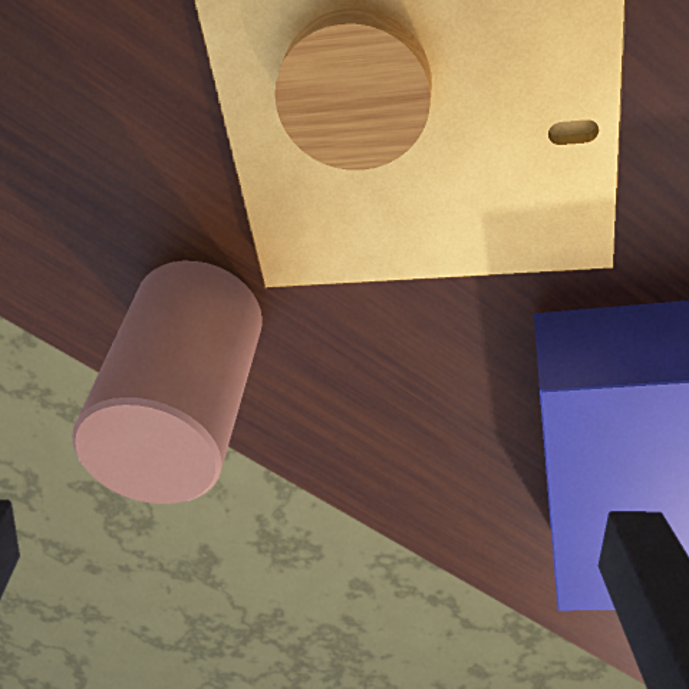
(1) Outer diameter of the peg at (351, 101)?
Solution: 0.037m
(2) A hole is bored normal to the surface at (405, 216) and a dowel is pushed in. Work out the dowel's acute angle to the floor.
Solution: 90 deg
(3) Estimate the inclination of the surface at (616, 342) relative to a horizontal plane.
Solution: 90 deg
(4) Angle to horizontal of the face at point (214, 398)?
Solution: 90 deg
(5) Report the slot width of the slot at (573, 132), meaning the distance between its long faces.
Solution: 0.006m
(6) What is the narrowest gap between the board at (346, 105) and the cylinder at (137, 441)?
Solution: 0.009m
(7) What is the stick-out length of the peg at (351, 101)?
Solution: 0.010m
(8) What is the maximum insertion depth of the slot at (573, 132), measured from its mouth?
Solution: 0.005m
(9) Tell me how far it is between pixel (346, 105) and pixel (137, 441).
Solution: 0.100m
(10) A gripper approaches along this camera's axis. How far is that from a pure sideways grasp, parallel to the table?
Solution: 50 deg
